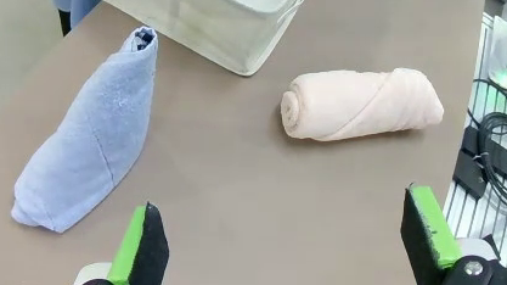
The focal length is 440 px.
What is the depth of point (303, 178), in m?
0.564
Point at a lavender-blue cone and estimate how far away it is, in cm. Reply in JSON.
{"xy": [94, 137], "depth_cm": 42.3}
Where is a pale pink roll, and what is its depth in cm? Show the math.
Position in the image: (360, 105)
Endpoints: (357, 72), (364, 135)
Size in the image = sqrt((364 - 357)**2 + (135 - 72)**2) = 63 px
Real size ~ 8.6 cm
Depth = focal length * real size / size in the image = 440 * 8.6 / 63 = 60.1 cm
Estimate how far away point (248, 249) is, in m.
0.502
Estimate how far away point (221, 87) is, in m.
0.607
